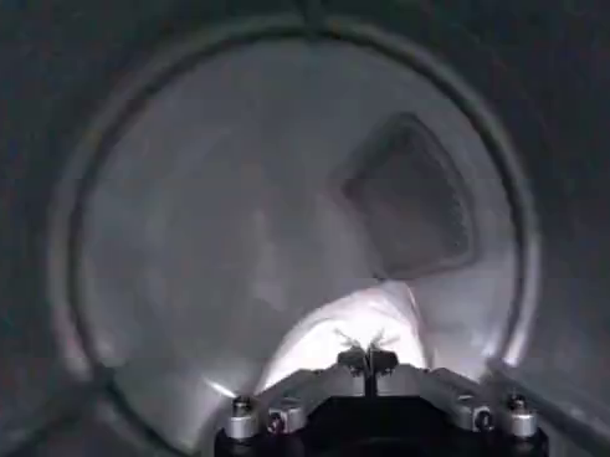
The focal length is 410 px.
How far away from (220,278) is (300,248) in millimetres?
120

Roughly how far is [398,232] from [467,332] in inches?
6.79

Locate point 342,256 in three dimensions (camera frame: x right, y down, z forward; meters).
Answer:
(0.056, 0.041, 0.600)

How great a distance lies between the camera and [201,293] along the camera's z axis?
596 mm

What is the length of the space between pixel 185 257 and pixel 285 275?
5.61 inches

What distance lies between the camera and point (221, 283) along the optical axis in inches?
23.48

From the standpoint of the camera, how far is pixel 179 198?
23.42 inches

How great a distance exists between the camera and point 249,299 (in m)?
0.60

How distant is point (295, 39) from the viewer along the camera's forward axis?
0.55 m

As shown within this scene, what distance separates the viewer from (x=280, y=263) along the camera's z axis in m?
0.60

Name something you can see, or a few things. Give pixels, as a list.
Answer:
- drum (305, 224)

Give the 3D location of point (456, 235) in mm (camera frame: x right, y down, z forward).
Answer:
(222, 10, 585)

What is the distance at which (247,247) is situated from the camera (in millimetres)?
599

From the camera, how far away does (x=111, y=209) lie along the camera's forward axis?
579 millimetres

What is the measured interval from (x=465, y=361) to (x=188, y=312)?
0.39 meters
